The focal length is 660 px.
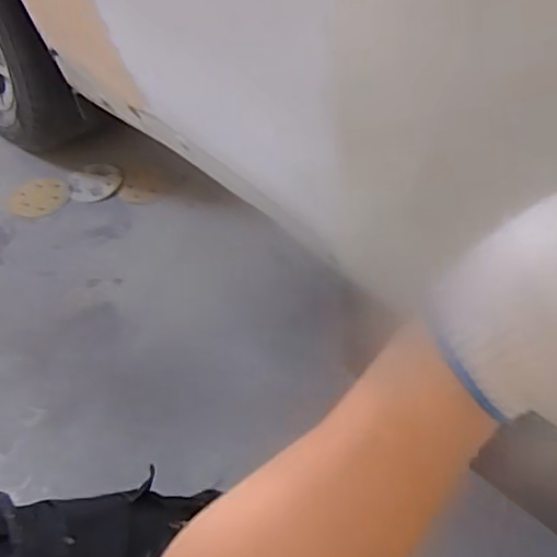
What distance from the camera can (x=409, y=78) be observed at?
0.521 metres

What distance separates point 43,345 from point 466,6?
923 millimetres

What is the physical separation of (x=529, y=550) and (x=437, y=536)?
10.2 centimetres

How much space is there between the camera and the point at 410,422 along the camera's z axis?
30.4cm

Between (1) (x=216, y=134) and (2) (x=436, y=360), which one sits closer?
(2) (x=436, y=360)

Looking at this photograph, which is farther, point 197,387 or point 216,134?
point 197,387

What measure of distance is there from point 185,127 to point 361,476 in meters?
0.529

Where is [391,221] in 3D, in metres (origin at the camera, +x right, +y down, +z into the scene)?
(0.099, -0.050, 0.579)

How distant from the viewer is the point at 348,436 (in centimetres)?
31.5

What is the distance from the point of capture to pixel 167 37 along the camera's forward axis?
68.8 centimetres

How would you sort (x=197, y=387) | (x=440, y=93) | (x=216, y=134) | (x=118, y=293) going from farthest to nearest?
(x=118, y=293) → (x=197, y=387) → (x=216, y=134) → (x=440, y=93)

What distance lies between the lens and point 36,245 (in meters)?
1.298

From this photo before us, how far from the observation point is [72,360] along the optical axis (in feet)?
3.678

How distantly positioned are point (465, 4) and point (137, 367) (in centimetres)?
83.7

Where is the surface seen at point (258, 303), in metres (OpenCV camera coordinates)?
(-0.036, 0.045, 1.208)

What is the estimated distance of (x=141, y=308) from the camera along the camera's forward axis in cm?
120.4

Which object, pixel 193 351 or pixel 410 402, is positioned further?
pixel 193 351

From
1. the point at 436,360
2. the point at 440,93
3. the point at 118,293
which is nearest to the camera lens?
the point at 436,360

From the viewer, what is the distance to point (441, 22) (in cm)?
47.5

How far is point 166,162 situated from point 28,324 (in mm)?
469

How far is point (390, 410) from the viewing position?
30.8cm

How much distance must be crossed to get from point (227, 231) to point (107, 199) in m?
0.287

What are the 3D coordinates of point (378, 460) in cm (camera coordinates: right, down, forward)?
(4.5, 8.2, 30.8)
